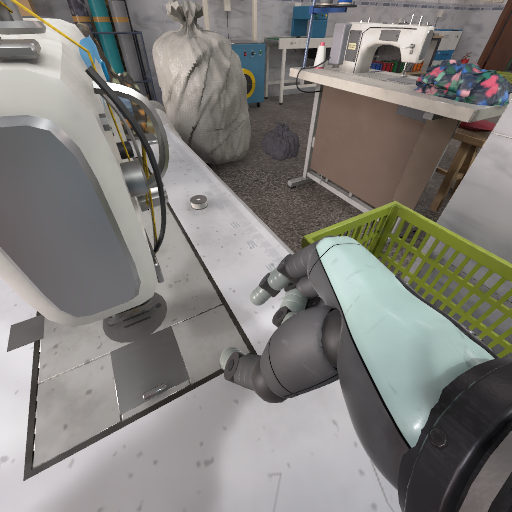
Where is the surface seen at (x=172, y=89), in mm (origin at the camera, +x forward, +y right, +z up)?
(1884, -623, 1242)

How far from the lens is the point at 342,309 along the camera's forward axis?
93 mm

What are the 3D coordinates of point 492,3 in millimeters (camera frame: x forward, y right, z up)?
(5148, 4822, 5148)

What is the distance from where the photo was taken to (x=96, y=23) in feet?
8.765

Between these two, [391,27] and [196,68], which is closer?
[391,27]

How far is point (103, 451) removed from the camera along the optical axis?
0.171 meters

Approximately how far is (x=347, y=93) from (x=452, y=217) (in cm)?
102.0

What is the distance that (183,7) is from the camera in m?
1.711

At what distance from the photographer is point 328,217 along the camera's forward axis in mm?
1713

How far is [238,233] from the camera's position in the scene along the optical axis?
13.63 inches

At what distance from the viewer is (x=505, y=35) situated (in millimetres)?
5339

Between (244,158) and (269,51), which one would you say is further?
(269,51)

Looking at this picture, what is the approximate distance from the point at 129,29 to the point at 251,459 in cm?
400.2

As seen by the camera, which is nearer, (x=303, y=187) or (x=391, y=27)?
(x=391, y=27)

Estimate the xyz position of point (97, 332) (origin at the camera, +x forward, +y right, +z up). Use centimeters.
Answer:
(23.5, -14.8, -7.1)

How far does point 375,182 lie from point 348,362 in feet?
5.231

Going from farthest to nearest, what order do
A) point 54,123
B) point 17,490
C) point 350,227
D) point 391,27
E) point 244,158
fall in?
point 244,158 > point 391,27 > point 350,227 > point 17,490 > point 54,123

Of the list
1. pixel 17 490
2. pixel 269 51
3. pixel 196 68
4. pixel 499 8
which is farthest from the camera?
pixel 499 8

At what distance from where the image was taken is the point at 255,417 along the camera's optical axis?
0.186m

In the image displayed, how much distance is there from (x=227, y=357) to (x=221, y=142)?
219.5 cm

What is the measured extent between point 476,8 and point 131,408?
885.1 cm

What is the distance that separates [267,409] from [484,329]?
617 millimetres

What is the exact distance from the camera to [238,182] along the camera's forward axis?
6.773ft
